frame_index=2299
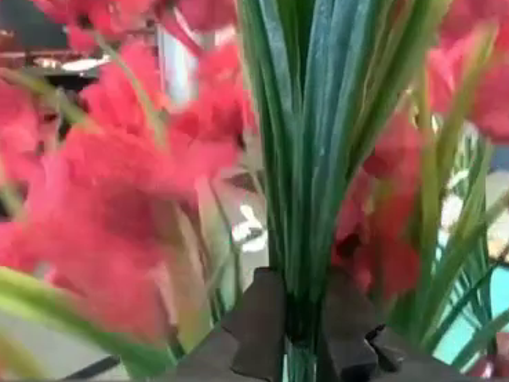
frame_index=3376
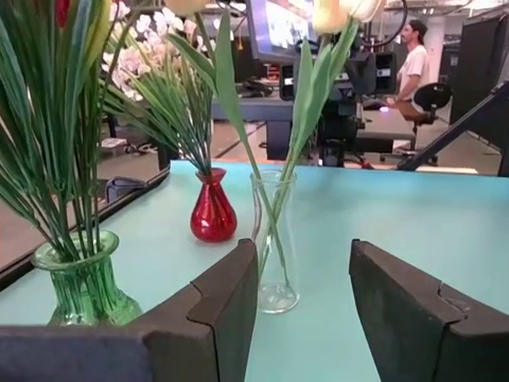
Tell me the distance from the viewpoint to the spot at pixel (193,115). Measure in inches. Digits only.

19.5

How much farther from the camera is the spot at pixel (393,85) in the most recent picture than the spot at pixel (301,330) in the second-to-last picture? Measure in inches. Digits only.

16.7

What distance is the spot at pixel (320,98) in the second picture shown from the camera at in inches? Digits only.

10.4

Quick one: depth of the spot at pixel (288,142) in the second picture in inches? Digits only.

41.5

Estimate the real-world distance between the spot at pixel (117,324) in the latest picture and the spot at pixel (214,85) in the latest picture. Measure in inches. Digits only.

7.5

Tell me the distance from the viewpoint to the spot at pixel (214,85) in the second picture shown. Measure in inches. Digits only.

11.0

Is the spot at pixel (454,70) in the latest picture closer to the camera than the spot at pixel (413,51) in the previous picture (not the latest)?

No

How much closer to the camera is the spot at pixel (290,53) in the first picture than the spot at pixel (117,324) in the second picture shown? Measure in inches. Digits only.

5.9

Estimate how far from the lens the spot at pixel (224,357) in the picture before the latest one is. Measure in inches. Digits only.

2.5

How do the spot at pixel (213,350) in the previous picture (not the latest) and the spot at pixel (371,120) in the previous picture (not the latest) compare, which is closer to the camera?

spot at pixel (213,350) in the previous picture (not the latest)

